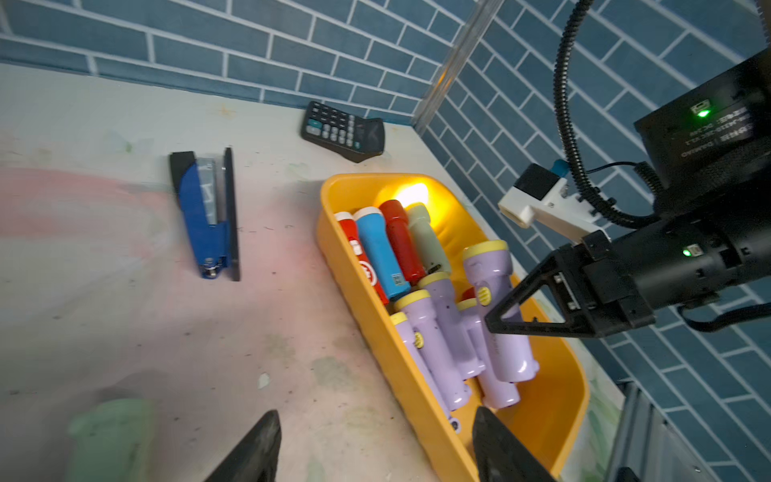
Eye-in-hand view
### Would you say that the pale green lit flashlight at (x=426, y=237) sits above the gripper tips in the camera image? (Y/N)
Y.

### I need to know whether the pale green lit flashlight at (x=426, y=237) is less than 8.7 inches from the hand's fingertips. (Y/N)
N.

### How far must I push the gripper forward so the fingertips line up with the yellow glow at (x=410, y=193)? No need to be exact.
14 inches.

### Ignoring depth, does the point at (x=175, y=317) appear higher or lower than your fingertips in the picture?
Higher.

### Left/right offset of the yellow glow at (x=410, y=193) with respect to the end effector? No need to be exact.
Right by 2 inches.

